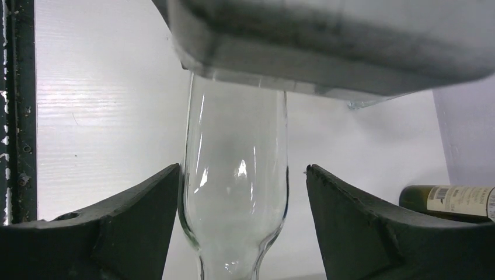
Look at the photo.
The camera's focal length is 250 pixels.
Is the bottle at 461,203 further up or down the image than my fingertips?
down
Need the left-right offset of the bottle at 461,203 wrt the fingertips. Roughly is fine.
32 centimeters right
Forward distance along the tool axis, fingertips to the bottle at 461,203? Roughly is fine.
8 centimeters
